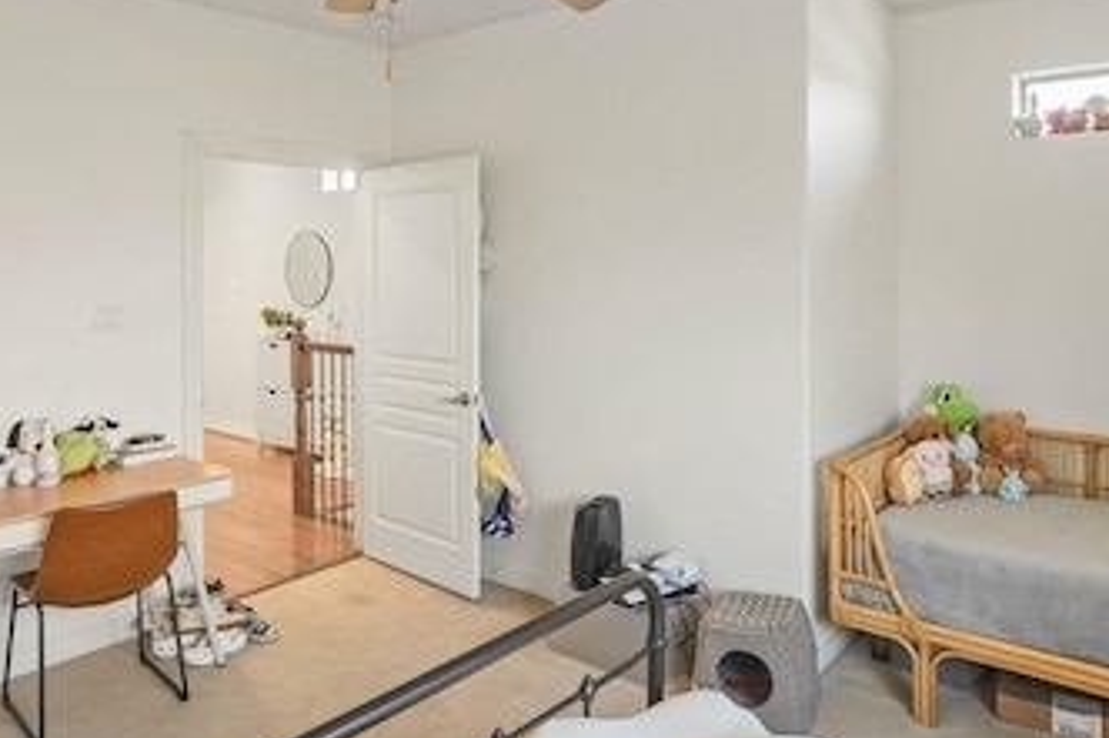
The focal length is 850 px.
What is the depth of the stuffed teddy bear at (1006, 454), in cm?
343.9
